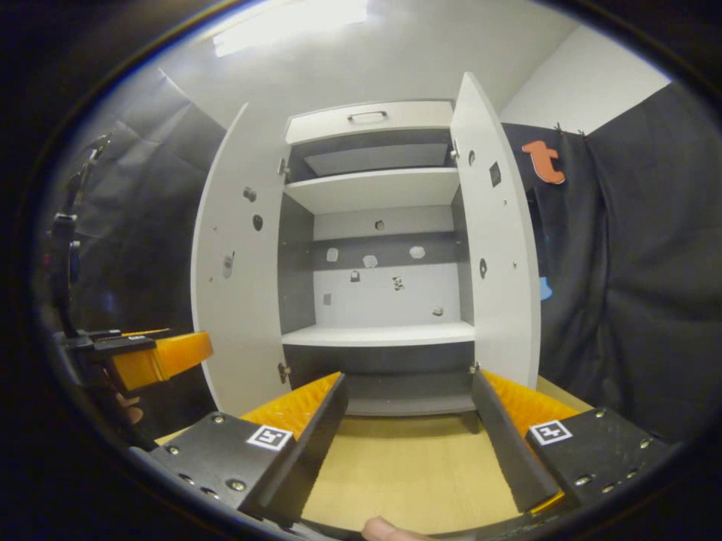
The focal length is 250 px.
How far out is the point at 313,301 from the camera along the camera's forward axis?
0.825 meters

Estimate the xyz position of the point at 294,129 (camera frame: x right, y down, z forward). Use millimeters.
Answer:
(-226, -480, 600)

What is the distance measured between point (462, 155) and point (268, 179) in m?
0.461

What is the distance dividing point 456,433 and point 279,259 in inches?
28.04

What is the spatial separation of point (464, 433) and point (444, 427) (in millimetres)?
68

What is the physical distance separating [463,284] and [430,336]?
0.244m

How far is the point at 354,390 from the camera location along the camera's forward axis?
2.120ft

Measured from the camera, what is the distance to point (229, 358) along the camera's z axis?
1.139ft

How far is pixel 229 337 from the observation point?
0.363 metres

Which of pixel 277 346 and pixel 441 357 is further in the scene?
pixel 441 357

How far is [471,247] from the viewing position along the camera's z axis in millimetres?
482

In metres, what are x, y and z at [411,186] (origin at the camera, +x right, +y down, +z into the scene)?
(0.132, -0.267, 0.627)

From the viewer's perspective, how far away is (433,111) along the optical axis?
1.768 ft

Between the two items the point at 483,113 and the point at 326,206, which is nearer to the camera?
the point at 483,113

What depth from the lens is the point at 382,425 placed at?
0.581 m

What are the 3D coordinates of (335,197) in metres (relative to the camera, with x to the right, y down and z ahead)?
(-0.082, -0.248, 0.695)

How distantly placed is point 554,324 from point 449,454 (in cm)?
71.2

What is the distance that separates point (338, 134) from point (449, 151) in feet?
1.110

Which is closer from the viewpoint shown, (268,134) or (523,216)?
(523,216)

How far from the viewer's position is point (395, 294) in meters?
0.799

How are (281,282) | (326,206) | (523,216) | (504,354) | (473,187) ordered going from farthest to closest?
1. (326,206)
2. (281,282)
3. (473,187)
4. (504,354)
5. (523,216)

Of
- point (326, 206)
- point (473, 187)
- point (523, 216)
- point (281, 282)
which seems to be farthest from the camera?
point (326, 206)

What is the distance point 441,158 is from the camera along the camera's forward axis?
0.694 meters
